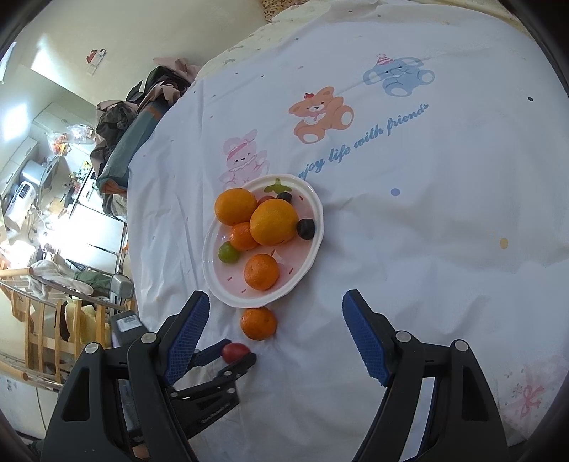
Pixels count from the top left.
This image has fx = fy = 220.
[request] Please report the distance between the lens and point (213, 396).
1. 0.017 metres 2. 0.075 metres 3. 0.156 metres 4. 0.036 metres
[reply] 3. 0.156 metres
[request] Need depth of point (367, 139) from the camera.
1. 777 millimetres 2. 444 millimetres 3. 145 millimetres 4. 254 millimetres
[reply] 4. 254 millimetres
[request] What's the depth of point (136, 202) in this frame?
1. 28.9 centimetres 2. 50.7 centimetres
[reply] 2. 50.7 centimetres
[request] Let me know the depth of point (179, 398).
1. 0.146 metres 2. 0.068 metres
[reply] 1. 0.146 metres
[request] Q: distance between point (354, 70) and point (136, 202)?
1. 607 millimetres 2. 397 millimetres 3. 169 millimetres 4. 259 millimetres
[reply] 1. 607 millimetres
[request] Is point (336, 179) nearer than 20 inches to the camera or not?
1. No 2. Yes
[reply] 2. Yes
